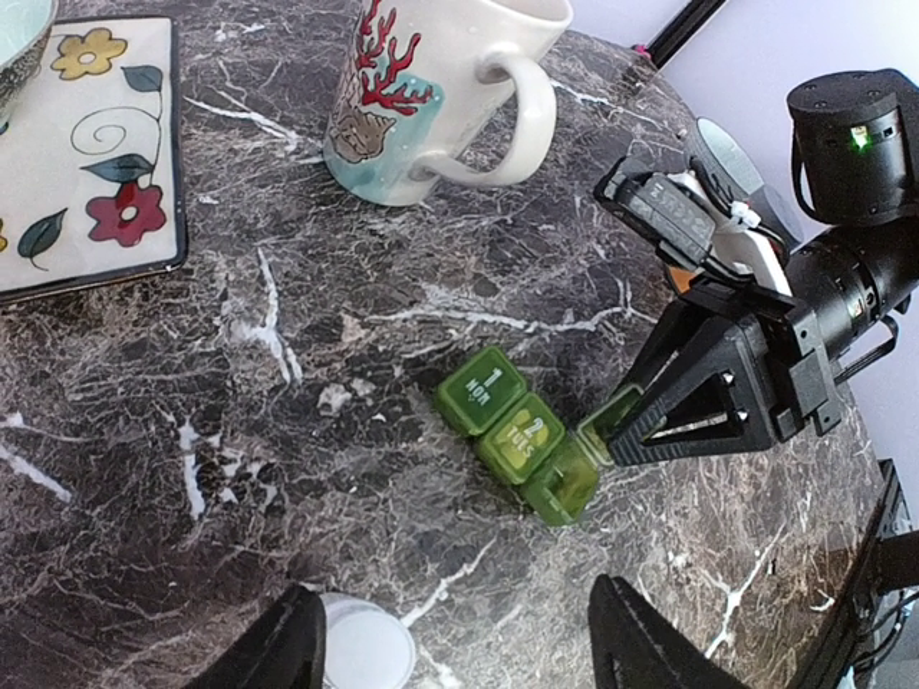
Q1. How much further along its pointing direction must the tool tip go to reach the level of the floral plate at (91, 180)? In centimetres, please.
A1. 14.2 centimetres ahead.

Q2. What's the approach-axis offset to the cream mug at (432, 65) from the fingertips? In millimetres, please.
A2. About 149 millimetres.

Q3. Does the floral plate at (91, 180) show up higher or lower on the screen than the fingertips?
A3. In the image, the floral plate at (91, 180) appears higher than the fingertips.

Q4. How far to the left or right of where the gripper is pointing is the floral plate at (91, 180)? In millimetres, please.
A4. Close to 178 millimetres left.

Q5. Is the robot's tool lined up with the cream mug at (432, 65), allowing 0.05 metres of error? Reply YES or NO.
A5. NO

